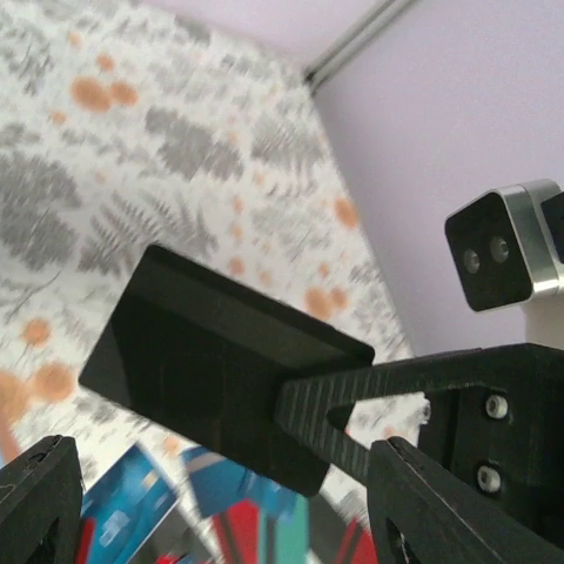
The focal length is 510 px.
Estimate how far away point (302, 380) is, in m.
0.162
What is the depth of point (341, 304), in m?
0.602
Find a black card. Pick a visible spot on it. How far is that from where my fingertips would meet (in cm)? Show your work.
Where the fingertips would meet: pixel (227, 464), depth: about 9.5 cm
Black card: pixel (202, 346), depth: about 16.7 cm
Forward = object depth - fingertip depth = 16.7 - 9.5 = 7.2 cm
Right of the fingertips: about -0.7 cm
Down from the fingertips: about -1.3 cm
Total distance = sqrt(forward^2 + right^2 + down^2) = sqrt(7.2^2 + (-0.7)^2 + (-1.3)^2) = 7.3 cm
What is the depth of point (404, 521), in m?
0.062
